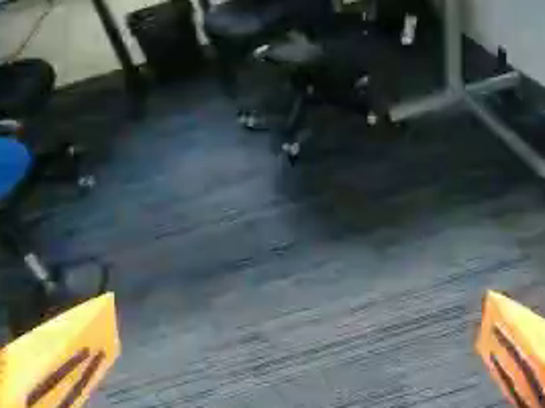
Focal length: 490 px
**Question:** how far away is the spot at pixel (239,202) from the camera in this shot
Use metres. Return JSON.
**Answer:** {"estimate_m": 1.85}

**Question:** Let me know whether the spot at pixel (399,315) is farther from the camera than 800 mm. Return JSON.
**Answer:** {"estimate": true}

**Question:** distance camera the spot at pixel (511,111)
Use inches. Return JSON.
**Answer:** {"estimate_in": 73}

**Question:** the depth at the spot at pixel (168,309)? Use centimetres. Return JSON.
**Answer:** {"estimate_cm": 151}

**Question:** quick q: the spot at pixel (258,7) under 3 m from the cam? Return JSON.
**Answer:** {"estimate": true}

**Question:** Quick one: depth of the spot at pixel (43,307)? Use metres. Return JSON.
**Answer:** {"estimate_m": 1.54}

